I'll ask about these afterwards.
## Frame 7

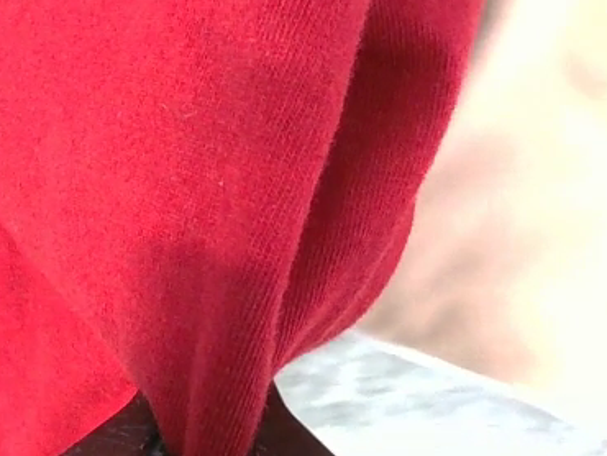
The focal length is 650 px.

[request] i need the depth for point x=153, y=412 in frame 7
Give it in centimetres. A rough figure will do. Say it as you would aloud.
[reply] ten centimetres
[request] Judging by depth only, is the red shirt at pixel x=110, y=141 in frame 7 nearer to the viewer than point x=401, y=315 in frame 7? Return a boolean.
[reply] true
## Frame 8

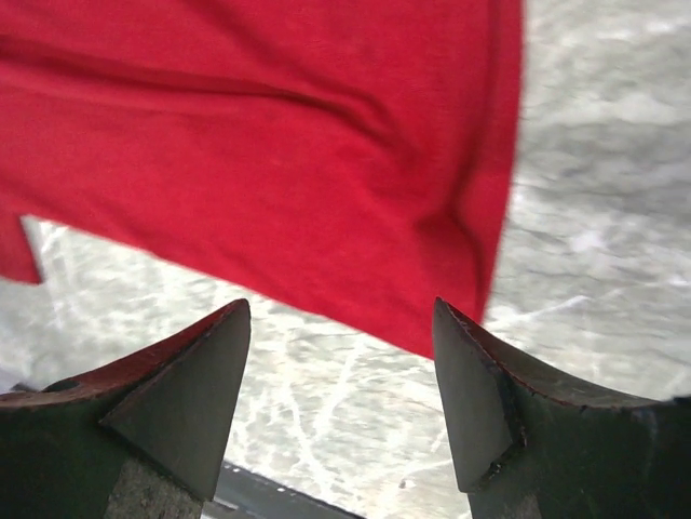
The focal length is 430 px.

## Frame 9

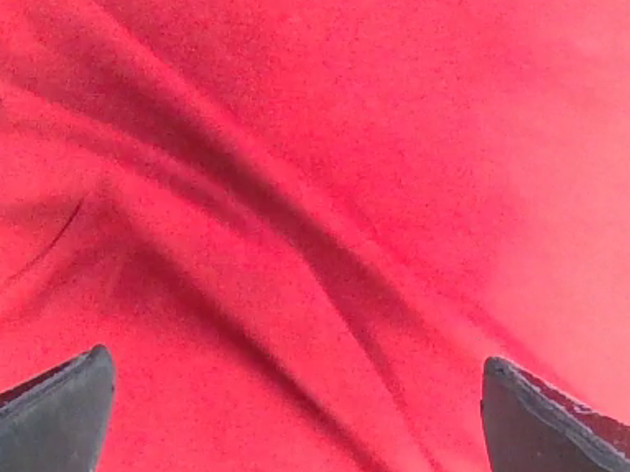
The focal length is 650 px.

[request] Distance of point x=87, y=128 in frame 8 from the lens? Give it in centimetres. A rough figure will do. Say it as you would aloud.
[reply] twenty-seven centimetres
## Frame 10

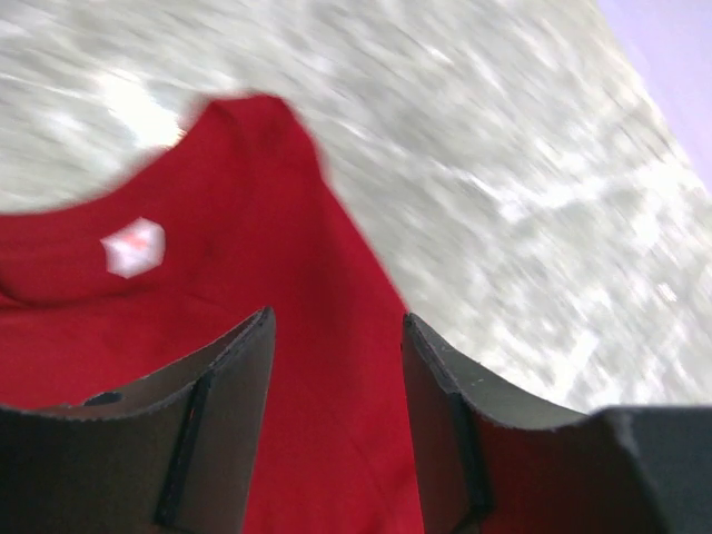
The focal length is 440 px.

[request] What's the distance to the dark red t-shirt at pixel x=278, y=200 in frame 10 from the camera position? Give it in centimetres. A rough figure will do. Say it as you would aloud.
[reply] twenty-six centimetres
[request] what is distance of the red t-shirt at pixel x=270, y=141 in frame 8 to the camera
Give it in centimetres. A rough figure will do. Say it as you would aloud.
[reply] twenty-two centimetres
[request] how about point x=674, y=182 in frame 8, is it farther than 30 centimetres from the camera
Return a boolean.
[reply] false
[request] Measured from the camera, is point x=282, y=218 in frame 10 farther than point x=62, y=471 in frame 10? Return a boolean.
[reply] true
